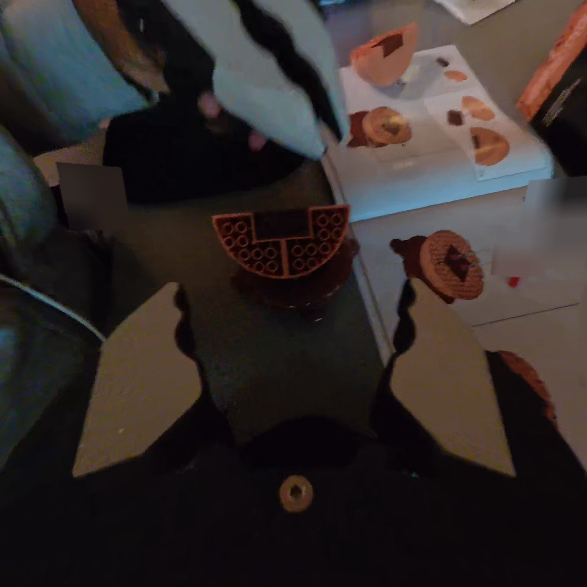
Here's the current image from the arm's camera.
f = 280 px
[request] At what distance from the camera does the surface at column 42, row 442 appear?
[reply] 61 millimeters
[request] At what distance from the camera does the surface at column 273, row 334 appear?
[reply] 195 millimeters
[request] At what distance from the camera does the surface at column 316, row 388 appear?
[reply] 179 millimeters
[request] At what distance from the camera does the surface at column 60, row 53 appear?
[reply] 165 millimeters
